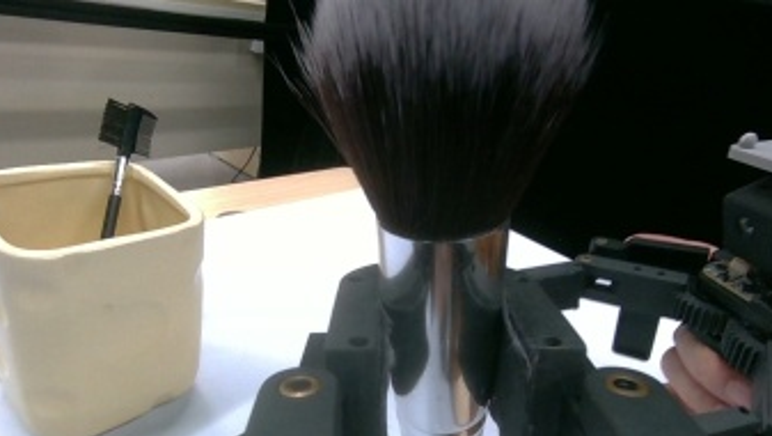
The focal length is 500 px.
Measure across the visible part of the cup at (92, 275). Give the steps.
Actual span ≈ 12.8 cm
Opposite edges: (65, 163), (127, 420)
Span in the image = √((127 - 65)² + (420 - 163)²) = 264 px
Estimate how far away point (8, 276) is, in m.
0.18
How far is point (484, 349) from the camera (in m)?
0.09
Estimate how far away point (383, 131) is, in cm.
6.8
